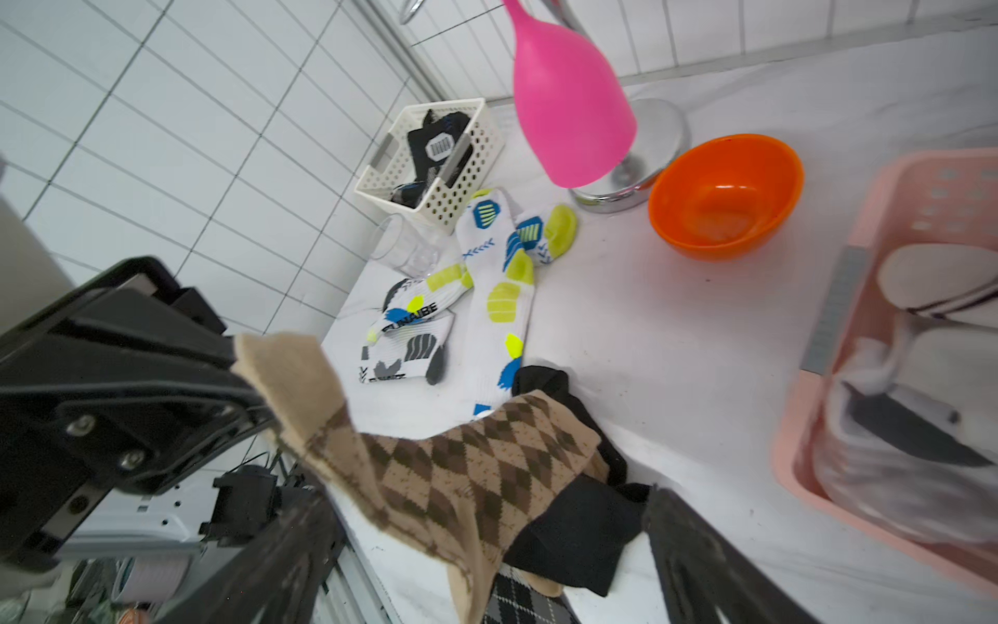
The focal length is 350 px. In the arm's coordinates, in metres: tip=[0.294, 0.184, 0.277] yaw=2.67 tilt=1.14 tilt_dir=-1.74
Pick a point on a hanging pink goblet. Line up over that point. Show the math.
Hanging pink goblet: at (568, 103)
Spot straight below the gripper: (664, 544)
Error right in the image ≈ 0.036 m, after correcting for the viewing angle (in raw pixels, the point is left of the landing spot)
Error up in the image ≈ 0.248 m
Image right, in the arm's axes = (cos(yaw), sin(yaw)) = (cos(2.67), sin(2.67)) = (-0.891, 0.454)
Image up, in the arm's axes = (-sin(yaw), cos(yaw)) = (-0.454, -0.891)
Move = error right × image right + error up × image up = 0.036 × (-0.891, 0.454) + 0.248 × (-0.454, -0.891) = (-0.145, -0.205) m
Goal = tip + move = (0.294, 0.184) + (-0.145, -0.205) = (0.149, -0.021) m
Distance to move = √((-0.145)² + (-0.205)²) = 0.251 m
Lined up before moving (within 0.02 m)? 0.251 ≥ 0.02, so no
